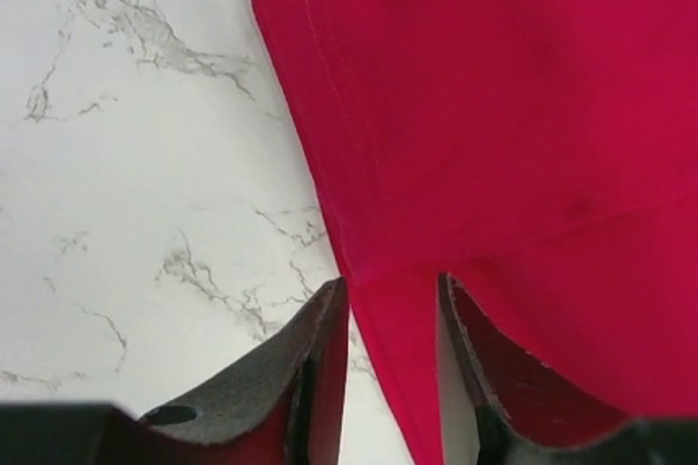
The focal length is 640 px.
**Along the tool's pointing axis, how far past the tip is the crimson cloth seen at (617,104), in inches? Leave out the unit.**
3

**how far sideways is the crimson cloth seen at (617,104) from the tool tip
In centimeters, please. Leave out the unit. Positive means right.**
7

